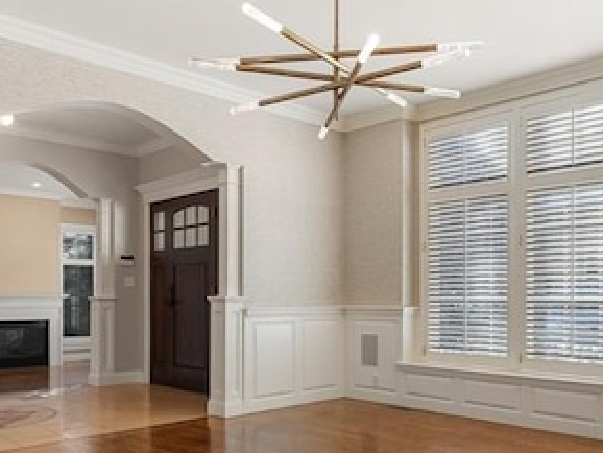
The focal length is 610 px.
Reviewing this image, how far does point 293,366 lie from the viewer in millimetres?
6159

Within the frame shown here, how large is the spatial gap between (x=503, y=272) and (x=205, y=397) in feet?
11.8

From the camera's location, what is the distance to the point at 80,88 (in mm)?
4968

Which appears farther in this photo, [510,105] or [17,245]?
[17,245]

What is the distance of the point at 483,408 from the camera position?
5287mm

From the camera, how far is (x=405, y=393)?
19.5 feet

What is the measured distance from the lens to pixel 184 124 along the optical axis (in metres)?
5.59

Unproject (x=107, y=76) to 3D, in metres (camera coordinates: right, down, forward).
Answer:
(-1.53, -1.16, 5.15)

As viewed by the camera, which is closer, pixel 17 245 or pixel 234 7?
pixel 234 7

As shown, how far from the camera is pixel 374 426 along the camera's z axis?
5041 millimetres

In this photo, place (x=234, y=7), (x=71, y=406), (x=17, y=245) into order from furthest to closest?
(x=17, y=245), (x=71, y=406), (x=234, y=7)

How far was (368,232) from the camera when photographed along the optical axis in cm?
654

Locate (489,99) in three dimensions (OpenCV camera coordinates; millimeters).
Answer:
(1748, -1146, 5716)

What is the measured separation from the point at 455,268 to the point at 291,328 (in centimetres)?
178

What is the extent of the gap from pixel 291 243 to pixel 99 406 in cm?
261

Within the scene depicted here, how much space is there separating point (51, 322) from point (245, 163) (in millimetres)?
5699

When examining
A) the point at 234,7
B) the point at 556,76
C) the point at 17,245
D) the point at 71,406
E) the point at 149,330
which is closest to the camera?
the point at 234,7

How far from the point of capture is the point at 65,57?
4.92 metres

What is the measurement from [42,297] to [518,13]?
27.4 ft

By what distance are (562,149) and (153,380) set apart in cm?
566

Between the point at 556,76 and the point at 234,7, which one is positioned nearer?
the point at 234,7

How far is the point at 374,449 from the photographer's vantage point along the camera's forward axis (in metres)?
4.27

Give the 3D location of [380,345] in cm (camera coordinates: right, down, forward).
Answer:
(85, 127, 626)
